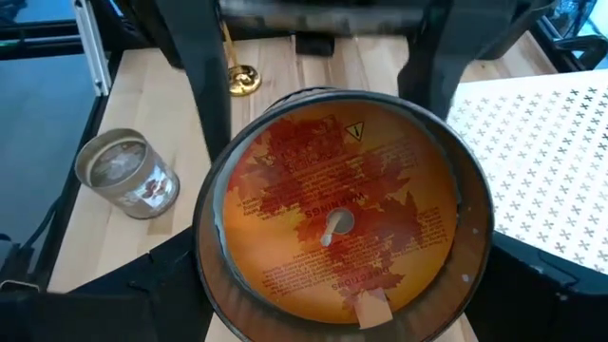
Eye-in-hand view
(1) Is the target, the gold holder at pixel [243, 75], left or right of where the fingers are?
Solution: left
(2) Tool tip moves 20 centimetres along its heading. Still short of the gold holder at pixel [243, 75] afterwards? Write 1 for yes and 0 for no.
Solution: 1
